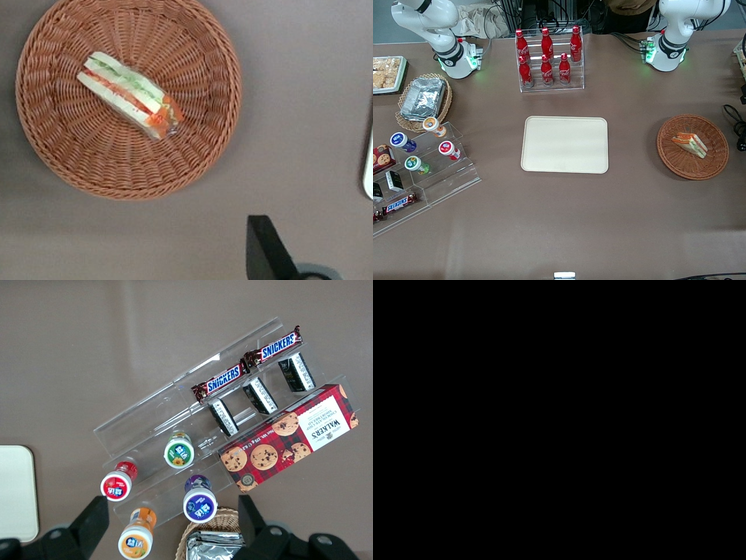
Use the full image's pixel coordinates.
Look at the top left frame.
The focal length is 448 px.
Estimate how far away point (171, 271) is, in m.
0.68
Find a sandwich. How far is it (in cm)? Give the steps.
Pixel: (131, 97)
Edges: (86, 59), (175, 127)
Span in pixels = √((175 - 86)² + (127 - 59)²) = 112 px
Actual span ≈ 15.0 cm
Depth = focal length × actual span / span in pixels = 448 × 15.0 / 112 = 60.0 cm
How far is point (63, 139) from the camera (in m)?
0.61
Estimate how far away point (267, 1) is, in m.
0.62
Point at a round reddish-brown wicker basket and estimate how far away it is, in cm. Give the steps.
Pixel: (58, 128)
Edges: (15, 89), (241, 89)
Span in pixels = 241 - 15 = 226 px
Actual span ≈ 29.5 cm
Depth = focal length × actual span / span in pixels = 448 × 29.5 / 226 = 58.5 cm
